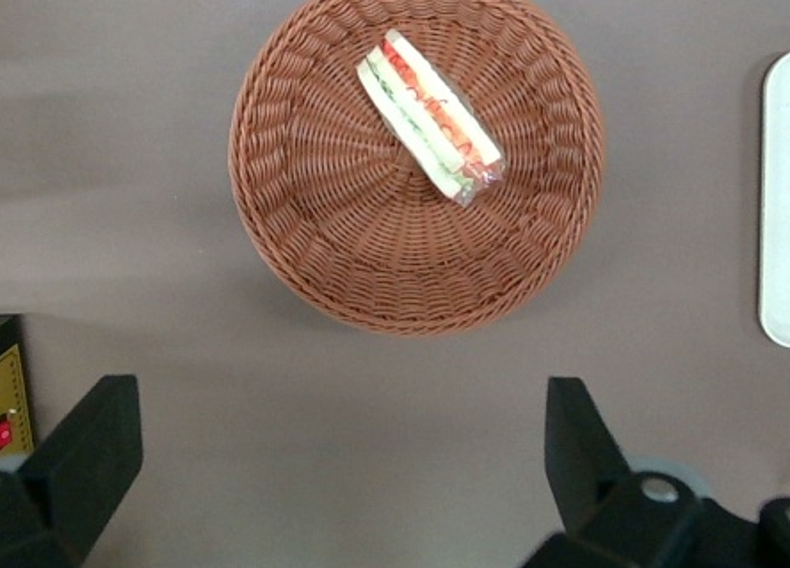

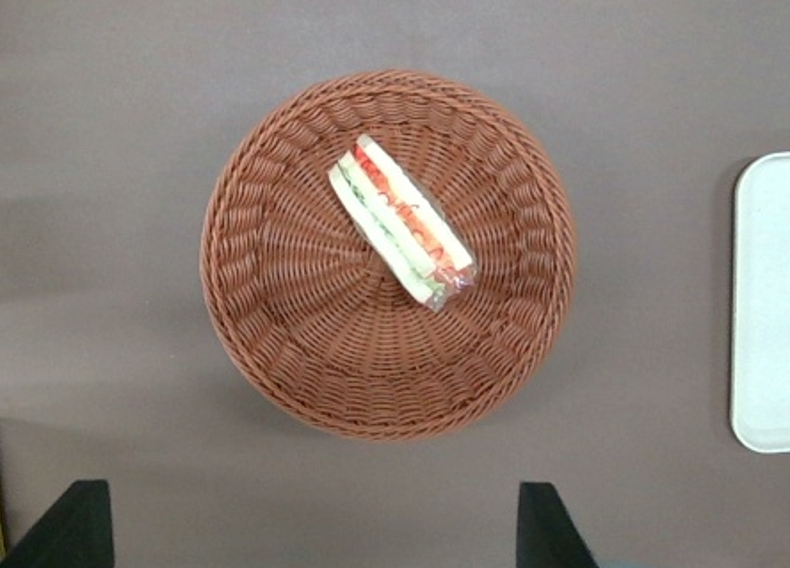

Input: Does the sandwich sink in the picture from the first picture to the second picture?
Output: Yes.
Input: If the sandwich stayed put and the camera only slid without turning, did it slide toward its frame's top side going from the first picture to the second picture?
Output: Yes.
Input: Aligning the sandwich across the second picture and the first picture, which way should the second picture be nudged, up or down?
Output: Up.
